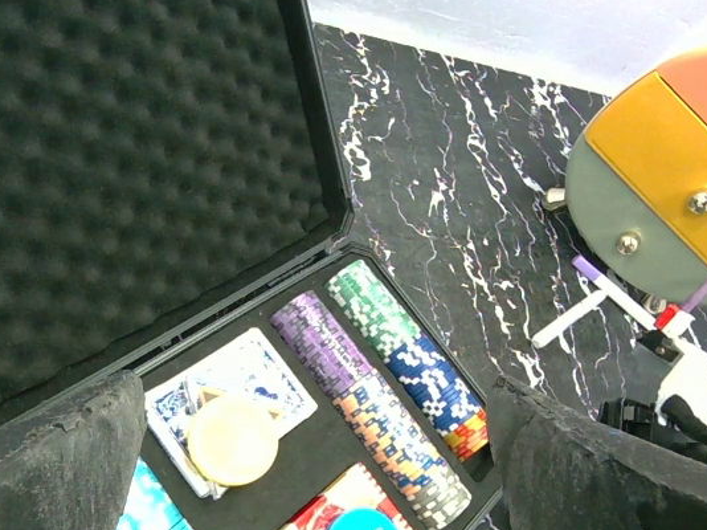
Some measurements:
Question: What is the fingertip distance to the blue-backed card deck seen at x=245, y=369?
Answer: ~20.7 centimeters

